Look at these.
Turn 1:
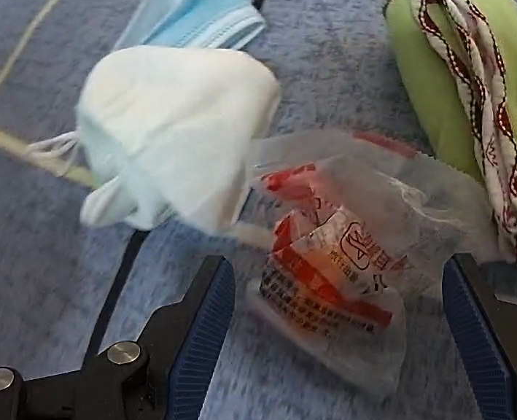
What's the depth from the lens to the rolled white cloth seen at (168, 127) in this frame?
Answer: approximately 14cm
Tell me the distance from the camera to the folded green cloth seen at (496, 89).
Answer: approximately 11cm
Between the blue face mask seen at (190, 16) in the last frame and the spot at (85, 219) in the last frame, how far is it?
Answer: approximately 9cm
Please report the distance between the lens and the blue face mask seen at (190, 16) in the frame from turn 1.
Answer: approximately 18cm
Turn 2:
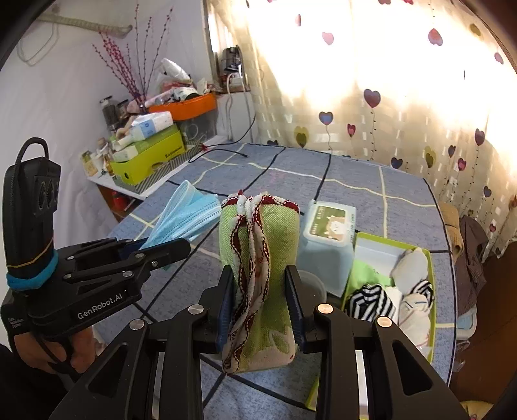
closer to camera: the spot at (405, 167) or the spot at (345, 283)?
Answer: the spot at (345, 283)
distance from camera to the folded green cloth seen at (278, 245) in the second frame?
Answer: approximately 11cm
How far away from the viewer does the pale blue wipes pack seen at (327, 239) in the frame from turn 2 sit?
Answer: approximately 26cm
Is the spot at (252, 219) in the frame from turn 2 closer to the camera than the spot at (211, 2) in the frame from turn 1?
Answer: yep
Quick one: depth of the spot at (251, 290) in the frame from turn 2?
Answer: approximately 10cm
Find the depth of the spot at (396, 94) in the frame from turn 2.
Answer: approximately 40cm
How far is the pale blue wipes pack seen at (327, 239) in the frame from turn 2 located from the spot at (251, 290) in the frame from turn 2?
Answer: approximately 19cm
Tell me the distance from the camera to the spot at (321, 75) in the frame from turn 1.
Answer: approximately 18cm
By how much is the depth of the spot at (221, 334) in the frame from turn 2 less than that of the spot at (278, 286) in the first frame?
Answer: 6cm
